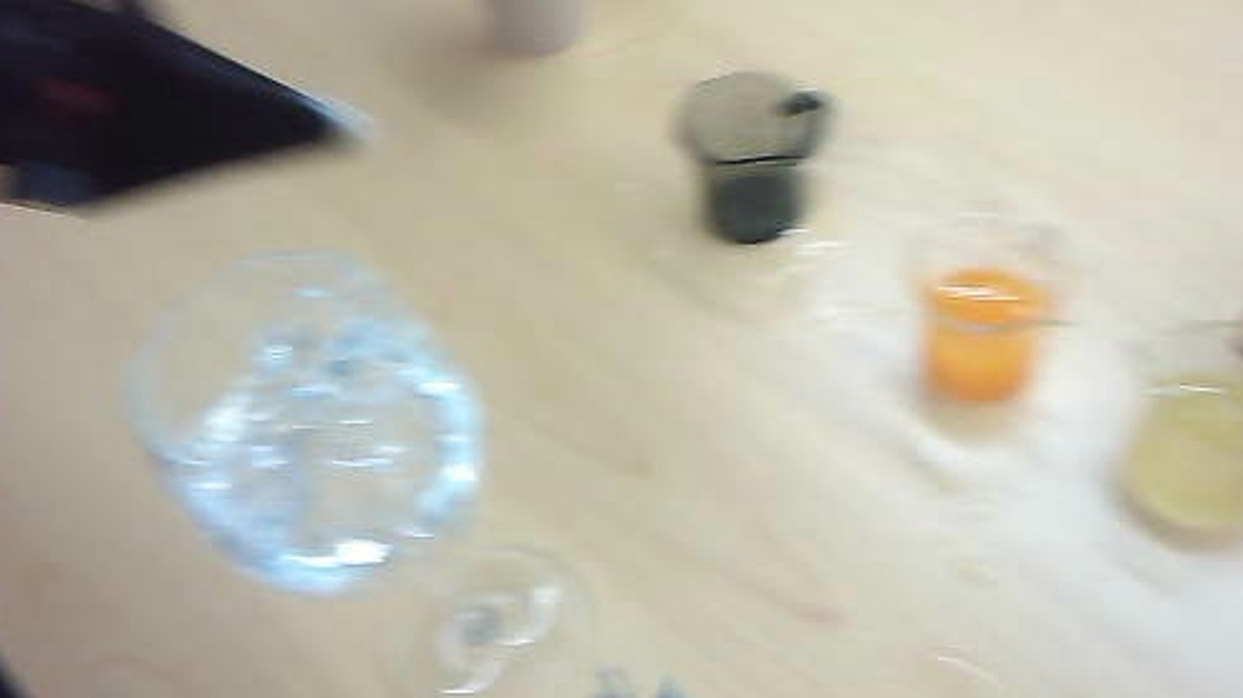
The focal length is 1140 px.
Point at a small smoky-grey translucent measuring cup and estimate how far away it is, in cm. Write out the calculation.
Location: (750, 127)
Opposite edges: (720, 236), (765, 73)
Size in the image = sqrt((765 - 720)**2 + (236 - 73)**2) = 169 px
True size ~ 8.0 cm
Distance = focal length * true size / size in the image = 1140 * 8.0 / 169 = 54.0 cm
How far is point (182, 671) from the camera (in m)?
0.450
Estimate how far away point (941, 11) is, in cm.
63.1
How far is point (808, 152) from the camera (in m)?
0.517
